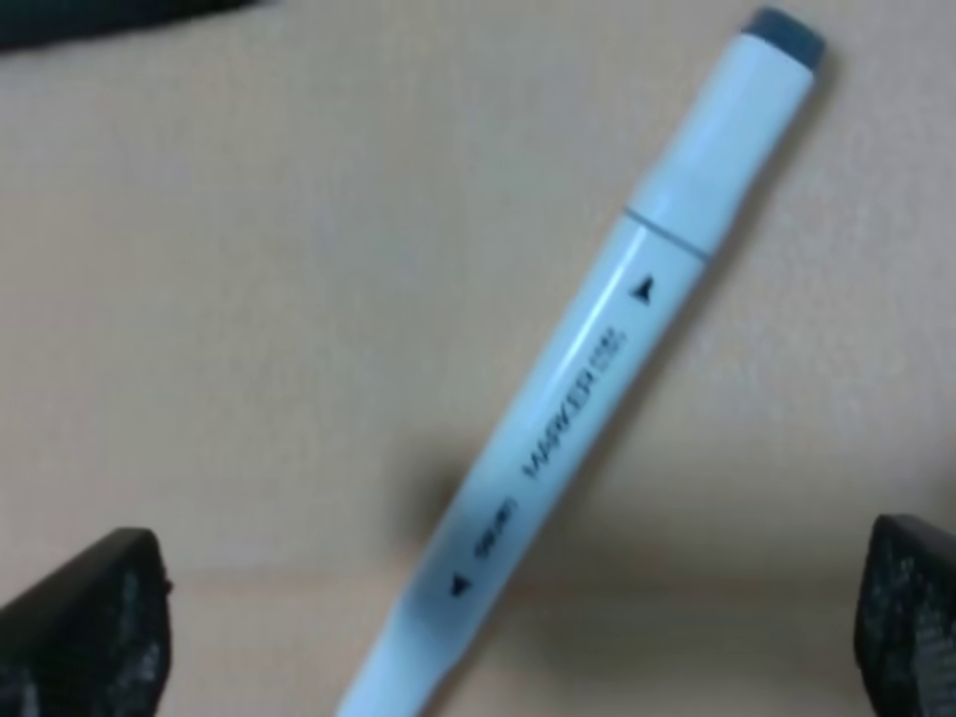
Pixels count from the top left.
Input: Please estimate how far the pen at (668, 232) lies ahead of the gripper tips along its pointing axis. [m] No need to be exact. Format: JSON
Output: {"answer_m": 0.04}
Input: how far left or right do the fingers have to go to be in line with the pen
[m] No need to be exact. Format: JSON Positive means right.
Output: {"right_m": 0.03}
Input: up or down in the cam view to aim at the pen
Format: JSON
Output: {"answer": "up"}
